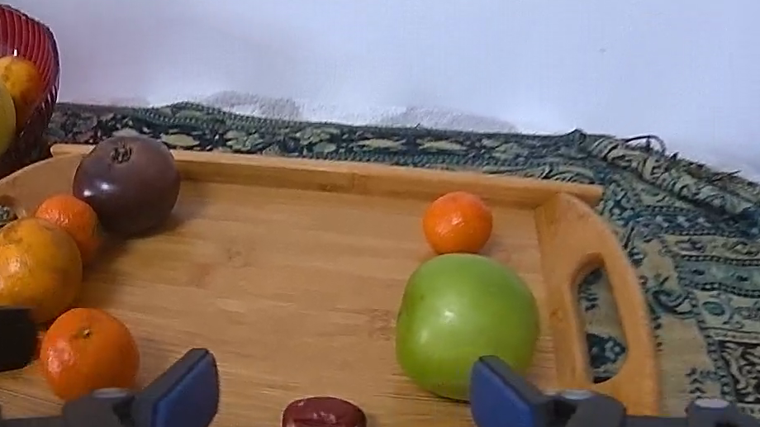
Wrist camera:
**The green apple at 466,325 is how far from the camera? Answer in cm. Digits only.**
21.8

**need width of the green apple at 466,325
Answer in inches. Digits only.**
2.2

